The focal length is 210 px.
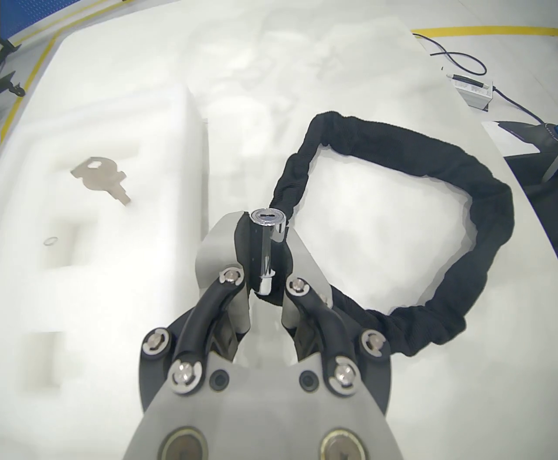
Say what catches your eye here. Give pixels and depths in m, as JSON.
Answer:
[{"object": "key", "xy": [101, 178], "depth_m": 0.136}, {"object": "foam tray", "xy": [144, 287], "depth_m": 0.138}, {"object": "lock", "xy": [263, 257], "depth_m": 0.106}]

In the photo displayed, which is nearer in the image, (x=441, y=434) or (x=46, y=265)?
(x=441, y=434)

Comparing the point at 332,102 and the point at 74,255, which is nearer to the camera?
the point at 74,255

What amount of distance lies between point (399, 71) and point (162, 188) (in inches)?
12.06

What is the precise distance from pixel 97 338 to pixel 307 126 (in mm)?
257

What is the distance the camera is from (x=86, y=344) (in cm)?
12.8

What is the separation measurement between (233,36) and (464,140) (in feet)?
1.108

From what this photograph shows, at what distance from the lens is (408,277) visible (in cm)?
15.7

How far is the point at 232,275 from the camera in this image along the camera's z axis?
0.283 feet

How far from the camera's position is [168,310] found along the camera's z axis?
5.25 inches

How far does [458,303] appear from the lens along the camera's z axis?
0.134 m

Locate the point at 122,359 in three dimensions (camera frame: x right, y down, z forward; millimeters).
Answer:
(-89, 77, 122)

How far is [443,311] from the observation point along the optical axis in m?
0.136

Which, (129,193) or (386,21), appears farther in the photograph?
(386,21)

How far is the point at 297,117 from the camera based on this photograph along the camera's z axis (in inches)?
8.93

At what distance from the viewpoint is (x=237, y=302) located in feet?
0.276

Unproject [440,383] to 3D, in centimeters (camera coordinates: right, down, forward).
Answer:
(11.7, 9.9, 12.9)

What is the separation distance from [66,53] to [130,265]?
0.494 meters
